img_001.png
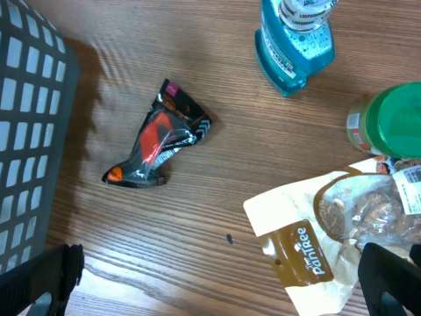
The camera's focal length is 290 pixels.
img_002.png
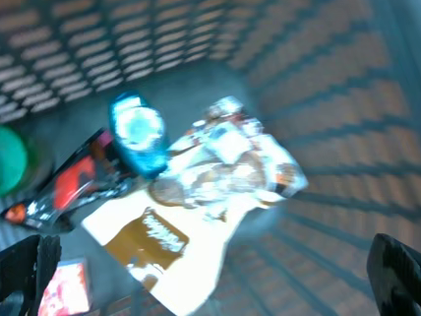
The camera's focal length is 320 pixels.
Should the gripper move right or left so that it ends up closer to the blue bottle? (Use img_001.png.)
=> right
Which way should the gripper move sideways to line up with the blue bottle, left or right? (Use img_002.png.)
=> left
